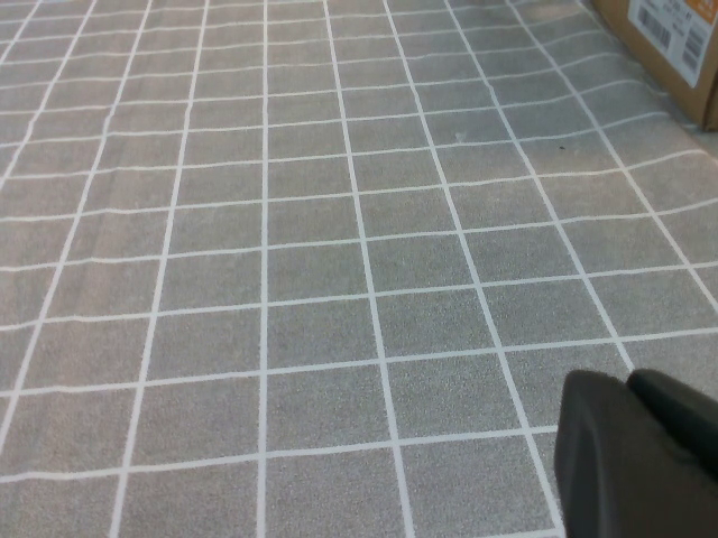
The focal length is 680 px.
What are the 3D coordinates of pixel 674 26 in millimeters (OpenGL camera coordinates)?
(192, 156, -413)

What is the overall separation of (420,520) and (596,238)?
17.5 cm

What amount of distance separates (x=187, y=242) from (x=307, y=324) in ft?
0.30

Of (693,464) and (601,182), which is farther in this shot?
(601,182)

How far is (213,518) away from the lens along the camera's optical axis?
239mm

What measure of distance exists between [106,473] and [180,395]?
41 mm

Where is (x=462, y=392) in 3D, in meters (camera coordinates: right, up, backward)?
(0.043, -0.044, -0.272)

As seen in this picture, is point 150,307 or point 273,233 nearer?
point 150,307

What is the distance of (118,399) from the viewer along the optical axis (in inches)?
11.05

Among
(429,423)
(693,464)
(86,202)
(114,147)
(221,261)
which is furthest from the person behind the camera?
(114,147)

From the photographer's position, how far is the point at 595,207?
0.35 m

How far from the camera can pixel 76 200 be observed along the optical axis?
1.281 feet

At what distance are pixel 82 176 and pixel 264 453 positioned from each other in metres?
0.24

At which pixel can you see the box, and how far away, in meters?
[673, 35], 0.416 meters

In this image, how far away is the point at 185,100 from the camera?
1.547 feet

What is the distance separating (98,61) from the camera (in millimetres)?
528

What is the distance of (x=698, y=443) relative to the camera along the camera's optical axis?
0.09 metres

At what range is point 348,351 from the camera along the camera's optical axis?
0.29 metres
